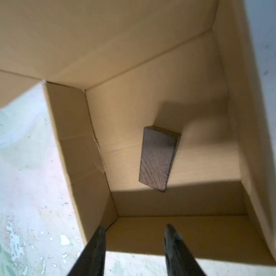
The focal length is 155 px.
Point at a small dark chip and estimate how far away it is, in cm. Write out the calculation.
Pixel: (159, 158)
Edge pixels: (147, 185), (163, 127)
Size in pixels = sqrt((163 - 147)^2 + (185 - 127)^2) = 60 px
Actual size ≈ 5.9 cm
Depth = focal length * actual size / size in pixels = 155 * 5.9 / 60 = 15.2 cm
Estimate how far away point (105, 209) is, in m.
0.178
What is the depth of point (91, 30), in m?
0.093
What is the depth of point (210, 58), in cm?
12.8
